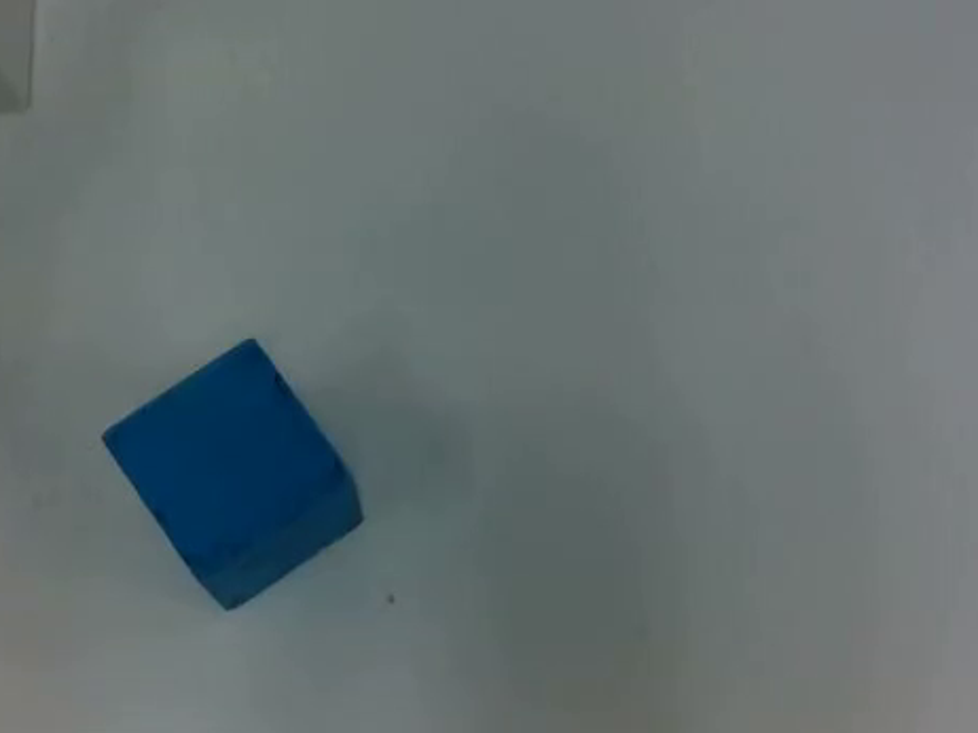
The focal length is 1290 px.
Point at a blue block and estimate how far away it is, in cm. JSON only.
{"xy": [227, 471], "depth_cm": 33.8}
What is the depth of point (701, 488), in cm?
38.0
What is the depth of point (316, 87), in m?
0.419
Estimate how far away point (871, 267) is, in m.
0.392
